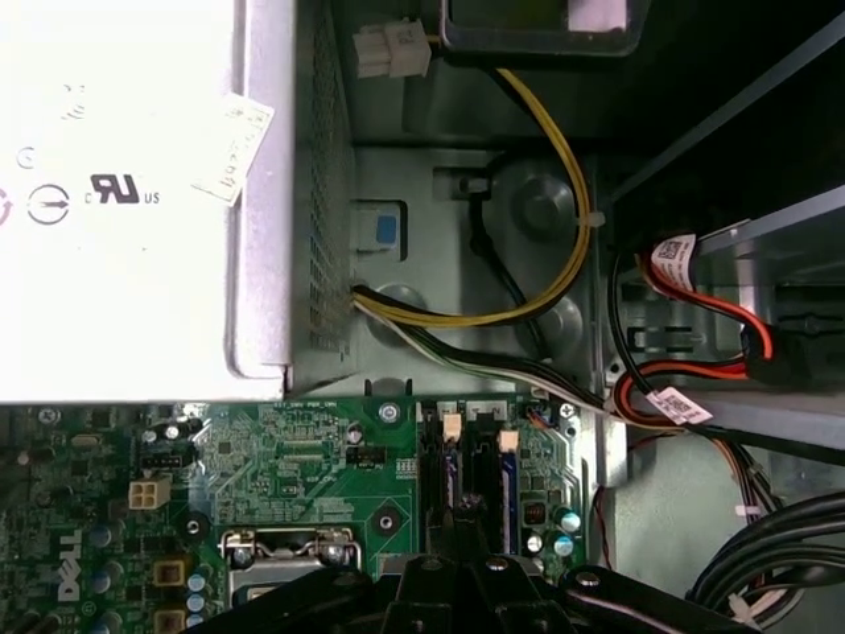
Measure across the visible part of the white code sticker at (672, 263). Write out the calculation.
True size ≈ 1.5 cm
Opposite edges: (672, 282), (673, 236)
Size in the image = √((673 - 672)² + (282 - 236)²) = 46 px
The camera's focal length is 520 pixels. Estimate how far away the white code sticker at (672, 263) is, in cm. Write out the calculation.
Depth = focal length · true size / size in the image = 520 · 1.5 / 46 = 17.0 cm
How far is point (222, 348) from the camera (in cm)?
7.0
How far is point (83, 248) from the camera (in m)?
0.07
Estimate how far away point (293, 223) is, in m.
0.07
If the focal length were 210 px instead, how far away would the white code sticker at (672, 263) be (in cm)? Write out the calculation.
Depth = focal length · true size / size in the image = 210 · 1.5 / 46 = 6.8 cm
